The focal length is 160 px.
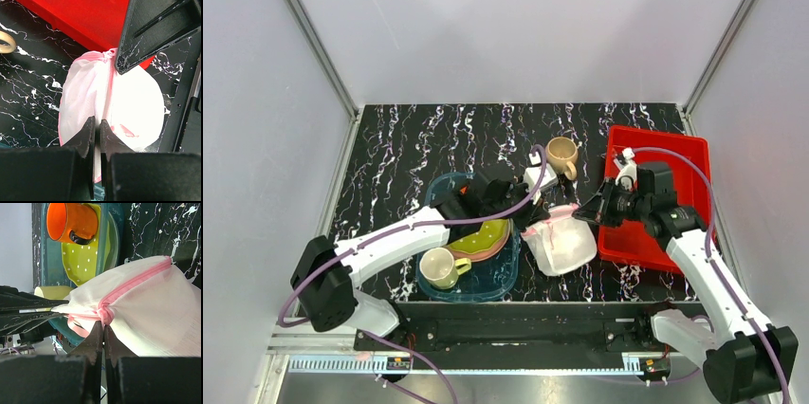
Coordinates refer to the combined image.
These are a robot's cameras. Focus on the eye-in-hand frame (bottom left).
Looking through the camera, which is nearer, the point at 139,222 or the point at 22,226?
the point at 139,222

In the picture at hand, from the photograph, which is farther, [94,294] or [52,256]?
[52,256]

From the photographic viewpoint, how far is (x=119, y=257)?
366 mm

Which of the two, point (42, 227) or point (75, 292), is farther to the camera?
point (42, 227)

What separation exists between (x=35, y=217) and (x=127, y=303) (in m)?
0.68

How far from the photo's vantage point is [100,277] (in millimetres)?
180

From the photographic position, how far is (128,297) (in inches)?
5.70

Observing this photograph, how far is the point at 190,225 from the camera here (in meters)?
0.25

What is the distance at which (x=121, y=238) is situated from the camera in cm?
34.8

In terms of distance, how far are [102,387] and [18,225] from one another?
81.4cm

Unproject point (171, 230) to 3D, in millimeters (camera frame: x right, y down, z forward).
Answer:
(121, -125, 274)

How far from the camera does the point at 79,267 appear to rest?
0.44m

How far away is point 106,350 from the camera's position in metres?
0.09

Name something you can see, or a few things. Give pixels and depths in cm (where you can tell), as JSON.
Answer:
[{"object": "bag", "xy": [171, 308], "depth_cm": 16.1}, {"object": "faint pink strip", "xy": [74, 324]}, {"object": "orange mug", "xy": [71, 220], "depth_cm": 32.1}]

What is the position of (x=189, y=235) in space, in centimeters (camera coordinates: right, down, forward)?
(14.1, -10.8, 25.5)

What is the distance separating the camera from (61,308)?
0.17 m

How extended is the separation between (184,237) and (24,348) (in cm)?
83.0

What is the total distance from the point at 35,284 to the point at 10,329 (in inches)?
24.73
